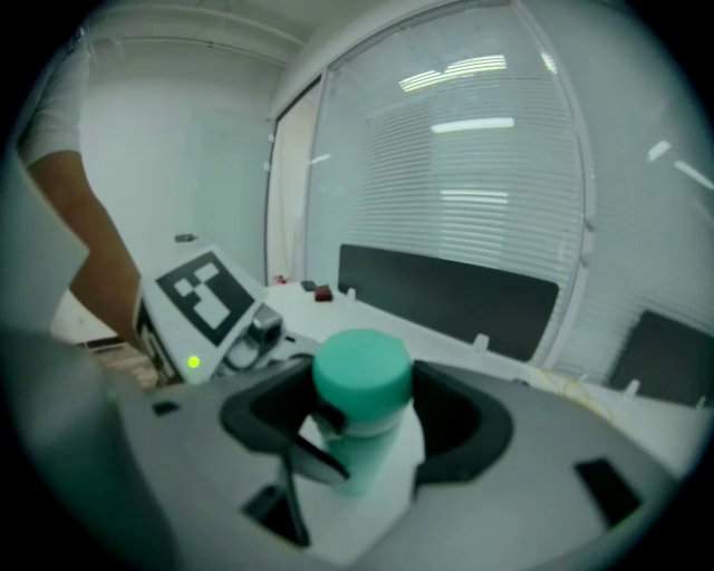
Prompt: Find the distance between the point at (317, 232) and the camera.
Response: Its depth is about 94.0 cm.

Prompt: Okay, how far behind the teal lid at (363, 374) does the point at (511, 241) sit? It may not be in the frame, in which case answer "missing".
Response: 28.6 cm behind.

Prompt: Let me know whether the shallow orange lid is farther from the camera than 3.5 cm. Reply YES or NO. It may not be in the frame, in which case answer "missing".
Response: missing

